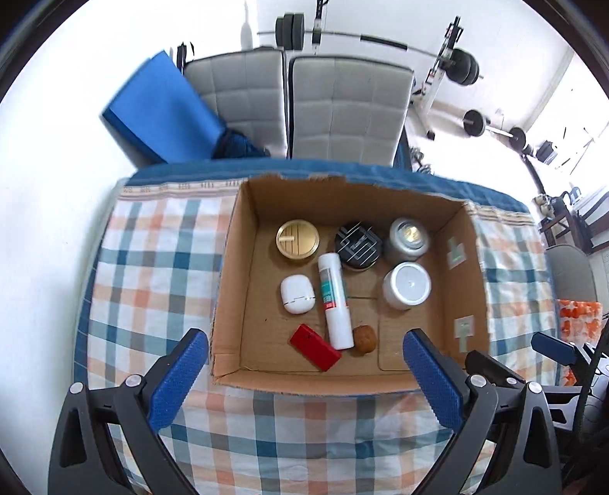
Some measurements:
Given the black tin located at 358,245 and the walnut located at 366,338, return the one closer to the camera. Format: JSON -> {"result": "walnut"}
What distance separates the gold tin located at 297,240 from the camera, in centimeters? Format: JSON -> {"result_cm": 34.6}
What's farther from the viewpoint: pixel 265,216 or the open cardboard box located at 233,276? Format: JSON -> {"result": "pixel 265,216"}
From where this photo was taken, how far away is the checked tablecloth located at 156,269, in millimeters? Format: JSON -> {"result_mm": 350}
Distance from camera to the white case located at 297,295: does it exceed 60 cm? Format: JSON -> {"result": false}
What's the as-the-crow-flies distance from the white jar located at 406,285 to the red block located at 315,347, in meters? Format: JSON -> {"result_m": 0.155}
